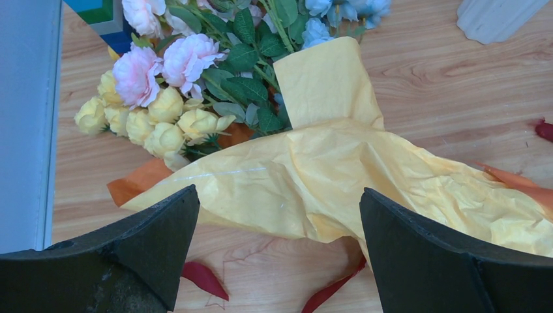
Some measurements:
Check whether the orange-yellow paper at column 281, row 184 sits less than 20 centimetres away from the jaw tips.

yes

